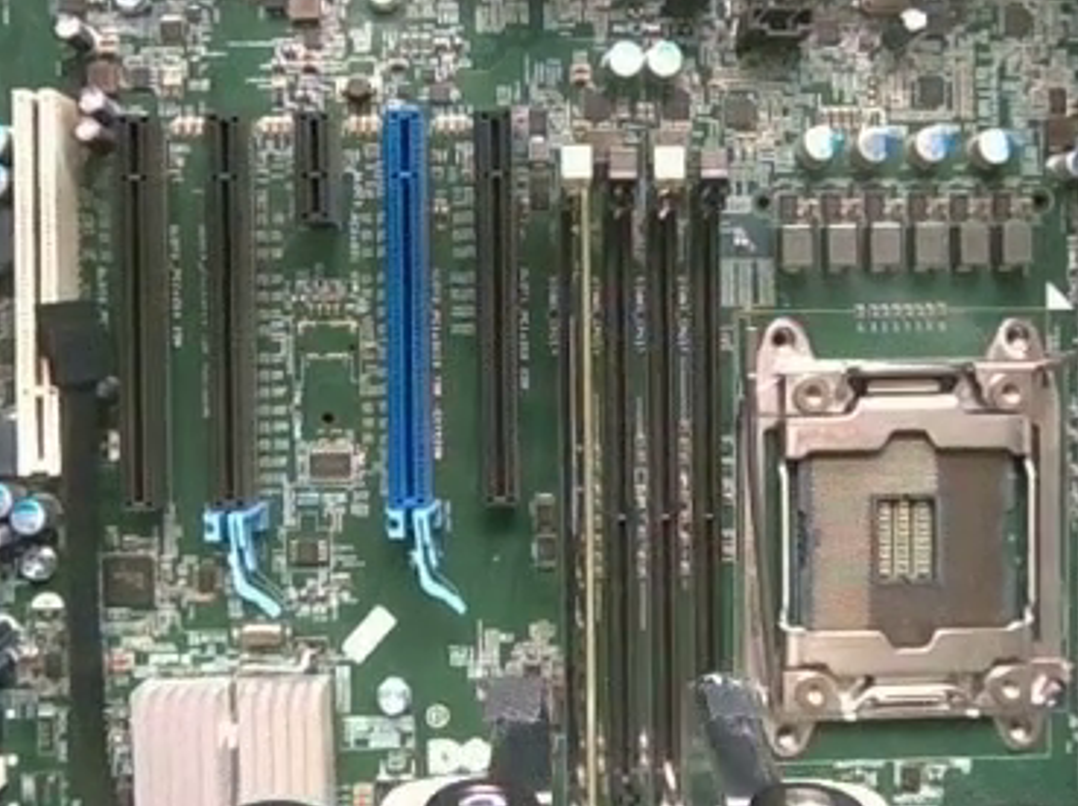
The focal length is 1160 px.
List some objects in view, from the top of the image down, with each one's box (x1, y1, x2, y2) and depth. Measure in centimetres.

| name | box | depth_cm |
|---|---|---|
| blue expansion slot | [380, 105, 465, 613] | 25.7 |
| black expansion slot | [292, 108, 339, 228] | 26.1 |
| black memory slot | [473, 111, 520, 505] | 26.5 |
| black expansion slot | [204, 114, 257, 505] | 26.1 |
| black expansion slot | [114, 117, 169, 508] | 26.0 |
| black memory slot | [687, 178, 727, 678] | 26.9 |
| black memory slot | [646, 187, 687, 780] | 26.3 |
| black memory slot | [555, 196, 599, 803] | 25.9 |
| silver CPU socket | [739, 318, 1069, 753] | 27.1 |

